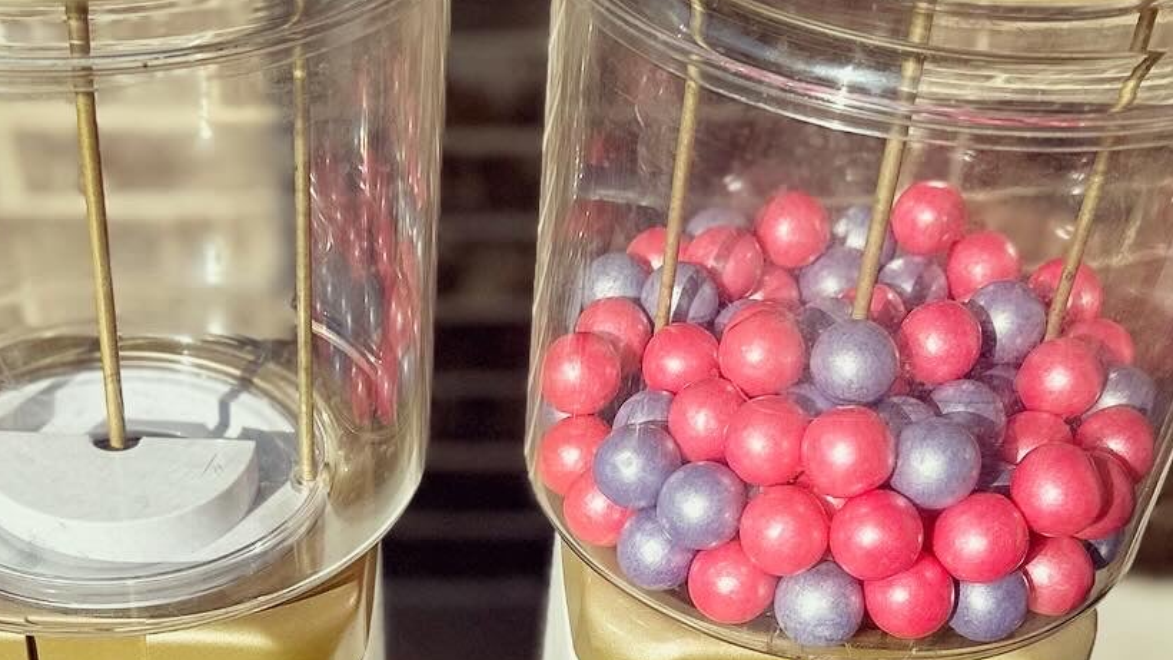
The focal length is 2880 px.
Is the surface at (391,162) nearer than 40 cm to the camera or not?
no
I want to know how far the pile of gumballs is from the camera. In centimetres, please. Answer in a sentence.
Judging by eye, the pile of gumballs is 81 cm from the camera.
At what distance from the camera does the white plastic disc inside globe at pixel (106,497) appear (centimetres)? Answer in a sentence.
From the lens, the white plastic disc inside globe at pixel (106,497) is about 86 cm away.
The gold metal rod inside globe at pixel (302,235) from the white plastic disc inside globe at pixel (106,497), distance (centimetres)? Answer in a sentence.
A string stretched from the gold metal rod inside globe at pixel (302,235) to the white plastic disc inside globe at pixel (106,497) would measure 10 cm.
